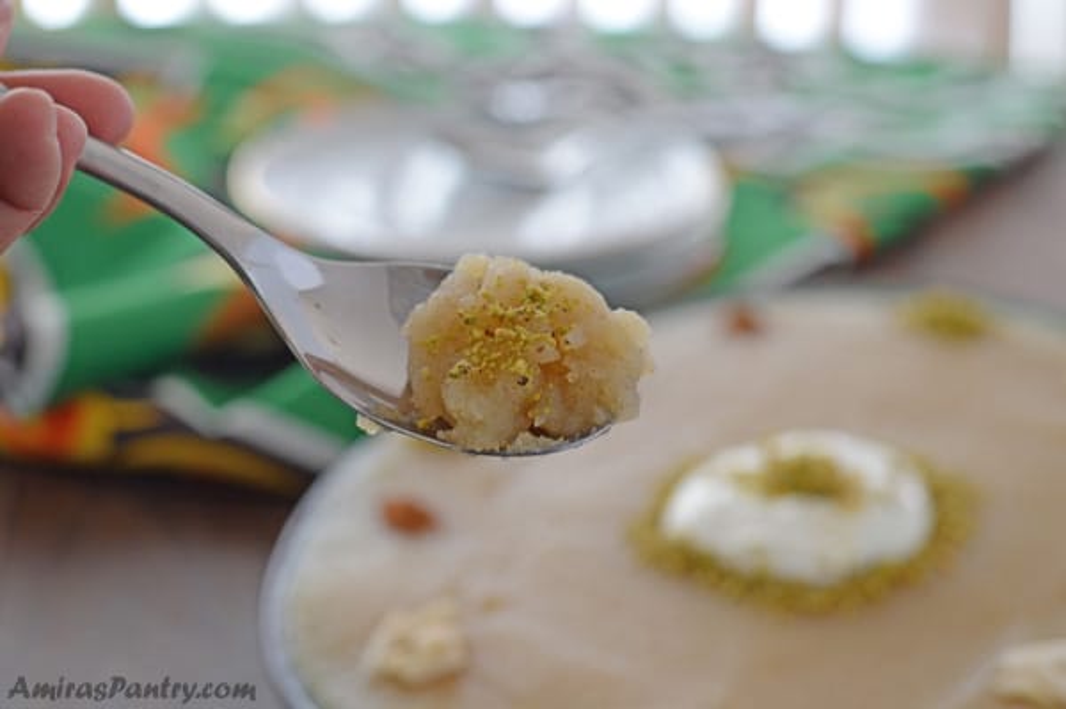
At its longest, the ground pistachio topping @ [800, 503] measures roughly 7.4 cm.
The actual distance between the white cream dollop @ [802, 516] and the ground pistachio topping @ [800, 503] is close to 0.5 cm.
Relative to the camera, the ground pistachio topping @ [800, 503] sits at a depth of 49.5 cm.
